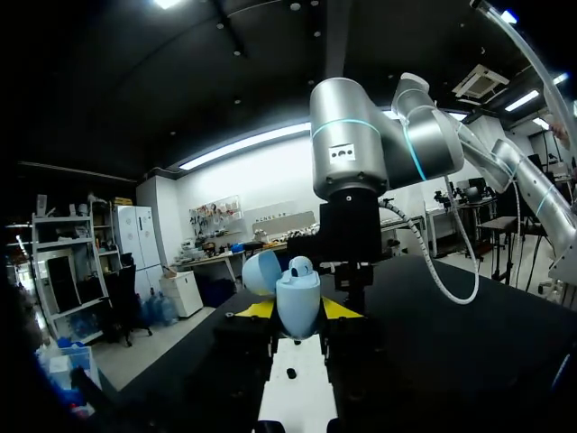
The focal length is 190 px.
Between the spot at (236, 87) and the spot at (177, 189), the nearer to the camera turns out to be the spot at (236, 87).
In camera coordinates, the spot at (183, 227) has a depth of 3.39 metres.
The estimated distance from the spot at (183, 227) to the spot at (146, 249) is 1.03 metres.
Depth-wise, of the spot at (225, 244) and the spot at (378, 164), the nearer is the spot at (378, 164).
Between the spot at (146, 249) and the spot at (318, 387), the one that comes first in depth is the spot at (318, 387).
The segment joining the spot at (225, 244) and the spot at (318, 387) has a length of 3.38 metres.
